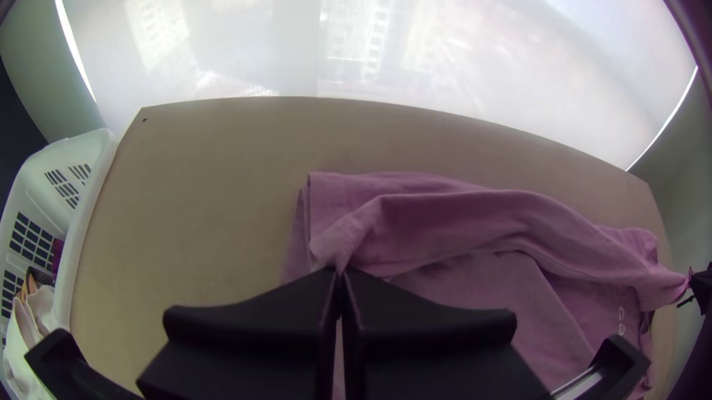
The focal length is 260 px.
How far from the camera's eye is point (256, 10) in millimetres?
327

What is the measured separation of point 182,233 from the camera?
17.0 centimetres

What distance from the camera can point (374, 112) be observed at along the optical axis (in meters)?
0.249

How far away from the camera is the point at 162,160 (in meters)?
0.202

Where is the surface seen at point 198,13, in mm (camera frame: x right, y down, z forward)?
(-250, -343, 309)

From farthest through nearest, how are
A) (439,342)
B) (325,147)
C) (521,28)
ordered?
(521,28), (325,147), (439,342)

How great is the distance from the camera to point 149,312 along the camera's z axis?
0.447 ft

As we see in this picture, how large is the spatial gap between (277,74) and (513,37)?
0.484m

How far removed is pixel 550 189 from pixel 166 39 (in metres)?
0.673

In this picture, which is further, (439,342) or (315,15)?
(315,15)

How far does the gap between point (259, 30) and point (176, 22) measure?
0.558ft

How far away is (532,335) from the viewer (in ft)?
0.438

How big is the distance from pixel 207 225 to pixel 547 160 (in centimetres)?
38.8

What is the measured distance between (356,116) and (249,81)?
0.338 metres

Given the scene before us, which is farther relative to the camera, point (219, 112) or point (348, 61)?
point (348, 61)

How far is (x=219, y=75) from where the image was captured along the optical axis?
438mm

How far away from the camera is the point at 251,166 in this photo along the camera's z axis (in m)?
0.204

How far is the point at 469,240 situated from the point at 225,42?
49.6cm

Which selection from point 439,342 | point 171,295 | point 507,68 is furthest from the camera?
point 507,68

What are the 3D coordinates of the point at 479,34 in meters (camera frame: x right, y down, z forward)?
(0.266, -0.321, 0.347)

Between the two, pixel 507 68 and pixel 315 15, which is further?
pixel 507 68

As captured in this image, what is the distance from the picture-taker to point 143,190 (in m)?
0.184

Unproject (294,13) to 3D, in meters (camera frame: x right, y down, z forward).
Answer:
(-0.074, -0.326, 0.342)
